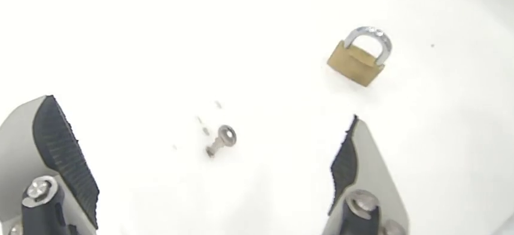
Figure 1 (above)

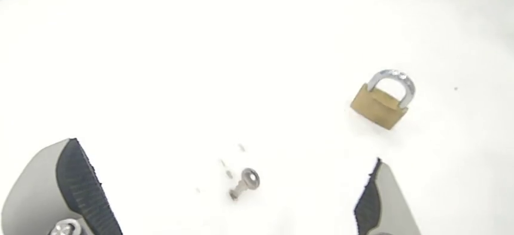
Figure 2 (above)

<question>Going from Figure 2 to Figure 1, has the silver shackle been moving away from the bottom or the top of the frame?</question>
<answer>the bottom</answer>
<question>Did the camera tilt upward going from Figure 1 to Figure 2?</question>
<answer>yes</answer>
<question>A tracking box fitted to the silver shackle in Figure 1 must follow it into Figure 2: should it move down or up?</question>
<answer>down</answer>
